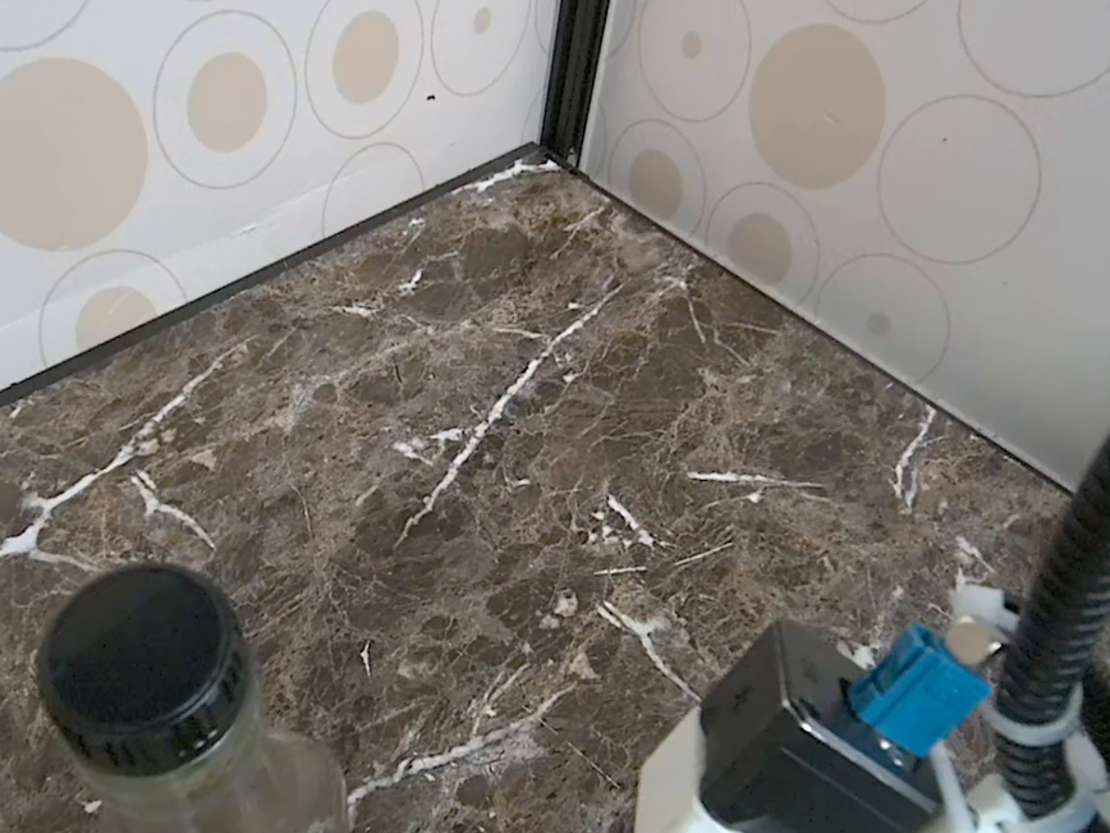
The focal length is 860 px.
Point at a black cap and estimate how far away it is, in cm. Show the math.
Position in the image: (146, 666)
Edges: (99, 576), (190, 758)
Size in pixels = sqrt((190 - 99)^2 + (758 - 576)^2) = 203 px
Physical size: about 2.9 cm
Distance = focal length * physical size / size in pixels = 860 * 2.9 / 203 = 12.3 cm
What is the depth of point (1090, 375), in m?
0.57
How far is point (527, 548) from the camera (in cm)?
48.1
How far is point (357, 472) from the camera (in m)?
0.50
